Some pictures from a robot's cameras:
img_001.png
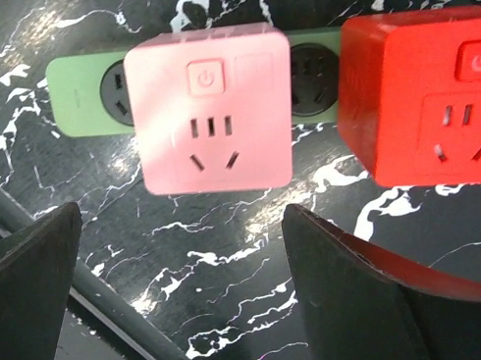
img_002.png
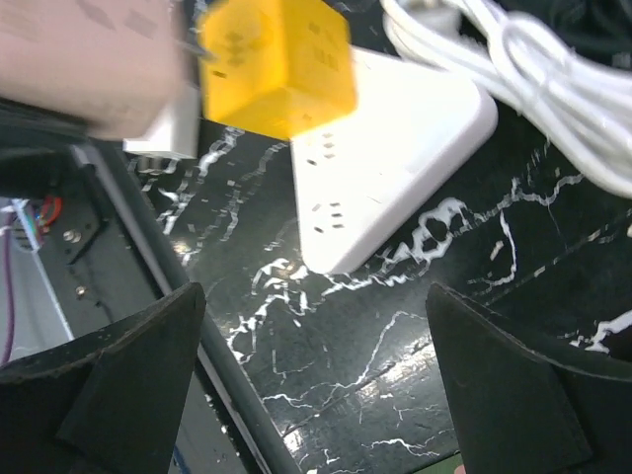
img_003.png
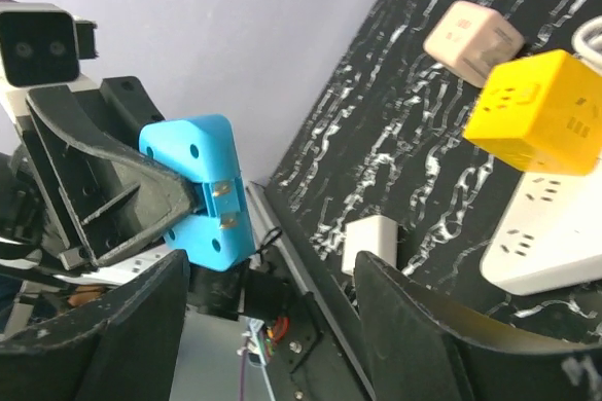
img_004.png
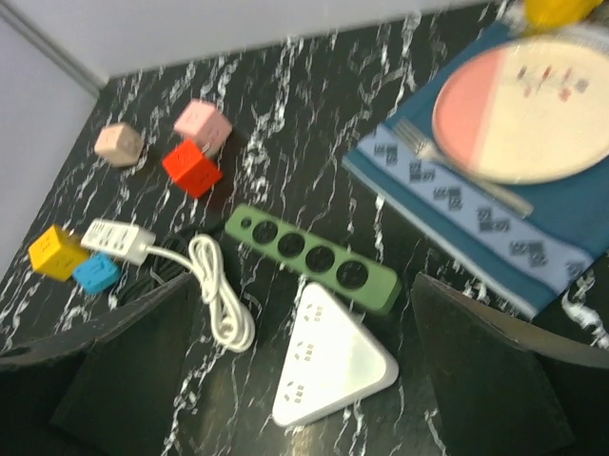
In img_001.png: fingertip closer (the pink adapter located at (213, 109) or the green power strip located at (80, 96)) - the pink adapter
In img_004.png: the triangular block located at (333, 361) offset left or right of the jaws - right by 1.1 inches
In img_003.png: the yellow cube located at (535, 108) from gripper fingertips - 7.8 inches
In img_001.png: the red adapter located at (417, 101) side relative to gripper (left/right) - right
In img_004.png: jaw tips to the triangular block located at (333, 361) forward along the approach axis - 2.3 inches
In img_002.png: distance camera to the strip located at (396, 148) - 8.0 inches
